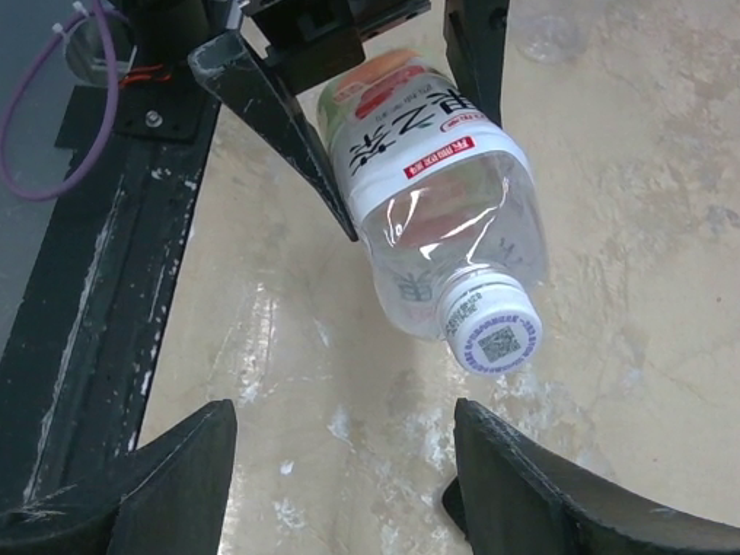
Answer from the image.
Which has less clearance from the photo's top edge, the cap at (488, 315) or the bottle at (436, 187)? Return JSON.
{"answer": "the bottle"}
Suppose two grippers wait at opposite side edges of the image. Which one, left or right, has the shorter reach to the cap at (488, 315)? Return JSON.
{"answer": "right"}
From the camera's view, if a tape measure were pulled out from the cap at (488, 315) to reach the gripper, which way would it extend, left or right? Return JSON.
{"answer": "left"}
